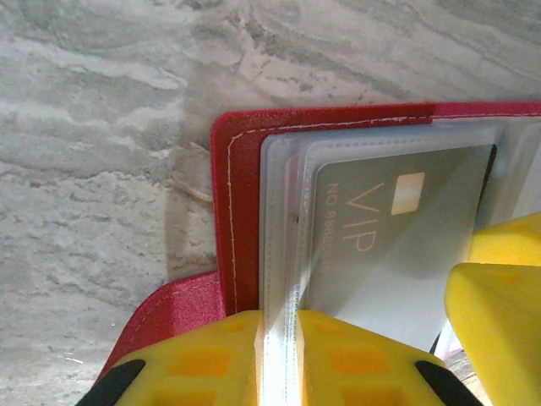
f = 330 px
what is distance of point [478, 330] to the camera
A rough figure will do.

7 cm

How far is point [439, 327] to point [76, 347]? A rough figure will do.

11 cm

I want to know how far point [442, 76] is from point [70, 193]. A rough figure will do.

9 cm

